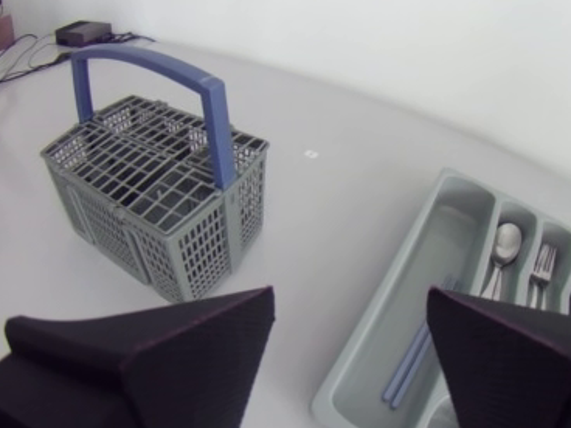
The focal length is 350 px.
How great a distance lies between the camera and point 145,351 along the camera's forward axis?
0.053 m

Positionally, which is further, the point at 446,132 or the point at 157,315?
the point at 446,132

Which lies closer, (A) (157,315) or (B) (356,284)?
(A) (157,315)

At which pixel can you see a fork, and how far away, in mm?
(542, 265), 370 mm

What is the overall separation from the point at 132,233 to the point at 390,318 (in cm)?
25.6

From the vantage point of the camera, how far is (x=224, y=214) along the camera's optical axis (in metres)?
0.292

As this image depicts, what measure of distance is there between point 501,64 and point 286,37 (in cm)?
47.0

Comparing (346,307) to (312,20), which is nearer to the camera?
(346,307)

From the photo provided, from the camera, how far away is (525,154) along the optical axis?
59.8cm

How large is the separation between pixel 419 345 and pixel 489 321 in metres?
0.277

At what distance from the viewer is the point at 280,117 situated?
2.030ft

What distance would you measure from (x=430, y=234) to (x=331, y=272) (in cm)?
14.7

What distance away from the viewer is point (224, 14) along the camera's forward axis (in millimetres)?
775

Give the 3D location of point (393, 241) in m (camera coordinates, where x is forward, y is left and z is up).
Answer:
(0.417, -0.131, -0.034)

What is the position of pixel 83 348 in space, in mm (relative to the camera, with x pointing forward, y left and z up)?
(50, 36, -22)

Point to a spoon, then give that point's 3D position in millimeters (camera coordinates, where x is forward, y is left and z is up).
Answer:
(508, 242), at (387, -283, -39)

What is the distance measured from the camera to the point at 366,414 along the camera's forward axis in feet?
0.866

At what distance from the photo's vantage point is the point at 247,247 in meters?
0.376

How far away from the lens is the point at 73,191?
306 mm
